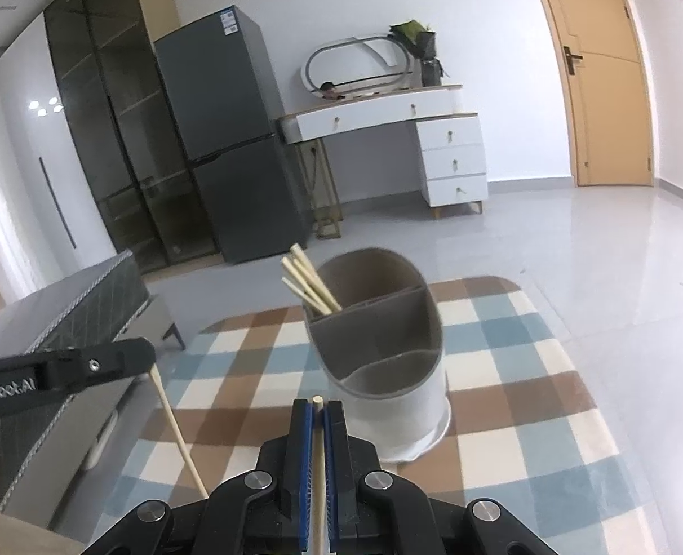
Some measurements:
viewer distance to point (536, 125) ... 1.9 m.
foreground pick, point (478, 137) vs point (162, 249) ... Point (478, 137).
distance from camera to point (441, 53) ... 1.7 m.
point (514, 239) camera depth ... 1.5 m.
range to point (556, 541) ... 0.2 m.
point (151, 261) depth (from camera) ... 2.0 m.
